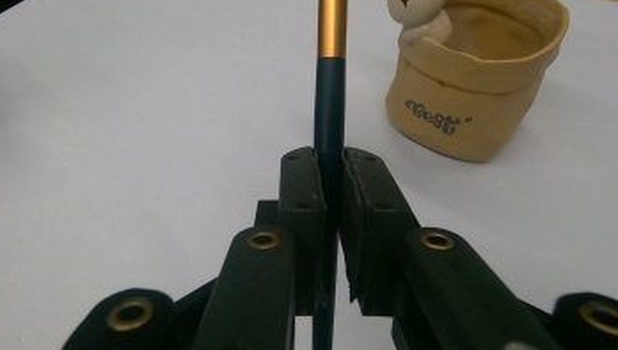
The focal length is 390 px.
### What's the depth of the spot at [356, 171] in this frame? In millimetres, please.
85 millimetres

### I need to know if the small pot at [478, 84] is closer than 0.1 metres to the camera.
no

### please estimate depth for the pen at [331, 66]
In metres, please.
0.086 metres

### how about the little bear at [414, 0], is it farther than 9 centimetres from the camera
yes

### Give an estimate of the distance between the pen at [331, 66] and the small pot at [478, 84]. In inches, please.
5.0 inches

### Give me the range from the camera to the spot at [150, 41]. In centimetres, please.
36.5 centimetres

